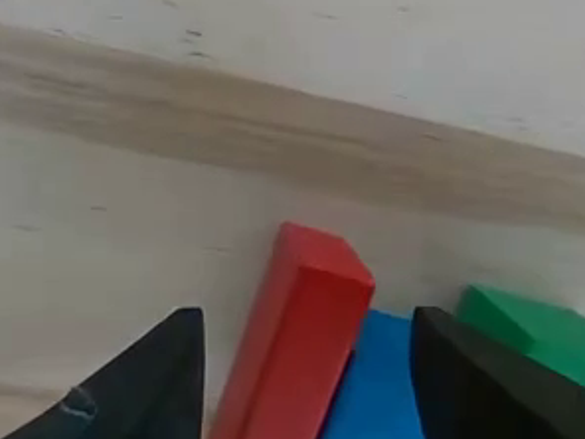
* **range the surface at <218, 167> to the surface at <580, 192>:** 8 centimetres
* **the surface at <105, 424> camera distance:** 6 centimetres
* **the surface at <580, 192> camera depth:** 14 centimetres
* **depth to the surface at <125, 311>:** 14 centimetres
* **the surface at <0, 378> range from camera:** 14 centimetres
